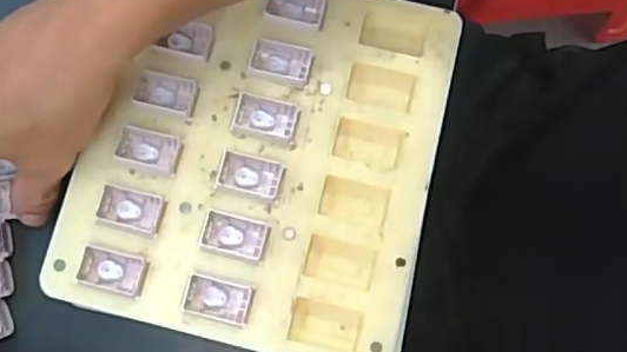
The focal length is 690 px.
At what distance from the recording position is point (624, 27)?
3.948 feet

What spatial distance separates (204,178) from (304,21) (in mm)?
102

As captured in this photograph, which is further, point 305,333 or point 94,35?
point 305,333

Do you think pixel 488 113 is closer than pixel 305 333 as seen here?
No

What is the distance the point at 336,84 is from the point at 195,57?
0.077 metres

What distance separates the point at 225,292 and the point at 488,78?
0.280 meters

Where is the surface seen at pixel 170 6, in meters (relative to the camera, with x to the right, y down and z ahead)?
(-0.063, -0.075, 0.302)

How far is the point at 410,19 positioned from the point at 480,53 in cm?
17.3

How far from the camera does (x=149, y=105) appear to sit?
357 mm

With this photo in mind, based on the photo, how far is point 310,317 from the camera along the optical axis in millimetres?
350

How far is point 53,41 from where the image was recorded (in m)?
0.294

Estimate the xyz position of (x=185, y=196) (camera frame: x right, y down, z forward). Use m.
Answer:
(-0.066, 0.010, 0.352)

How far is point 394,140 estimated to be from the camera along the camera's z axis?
1.216 ft

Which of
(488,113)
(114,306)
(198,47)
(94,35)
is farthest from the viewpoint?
(488,113)

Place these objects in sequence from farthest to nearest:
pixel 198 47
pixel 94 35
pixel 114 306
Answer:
pixel 198 47 > pixel 114 306 > pixel 94 35

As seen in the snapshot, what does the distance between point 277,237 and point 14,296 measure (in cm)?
15.8

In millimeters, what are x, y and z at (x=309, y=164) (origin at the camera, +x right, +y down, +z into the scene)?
(-2, -6, 360)

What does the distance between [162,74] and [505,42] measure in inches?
11.50

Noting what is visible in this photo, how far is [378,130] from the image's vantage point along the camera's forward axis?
370 mm

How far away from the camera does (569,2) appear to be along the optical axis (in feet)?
3.623

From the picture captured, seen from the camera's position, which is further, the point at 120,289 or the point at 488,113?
the point at 488,113

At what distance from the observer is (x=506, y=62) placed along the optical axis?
527 mm

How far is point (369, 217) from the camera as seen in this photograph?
1.196 feet
